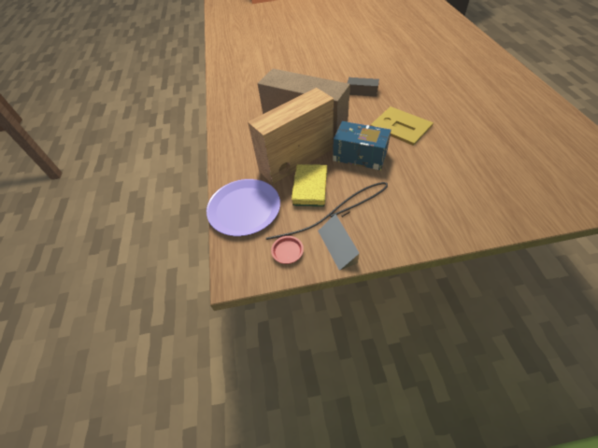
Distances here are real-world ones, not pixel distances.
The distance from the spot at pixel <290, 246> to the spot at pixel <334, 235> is 0.093 m.
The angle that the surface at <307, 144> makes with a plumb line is 0°.
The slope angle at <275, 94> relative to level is 90°.
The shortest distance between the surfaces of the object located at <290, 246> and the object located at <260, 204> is 0.042 m.
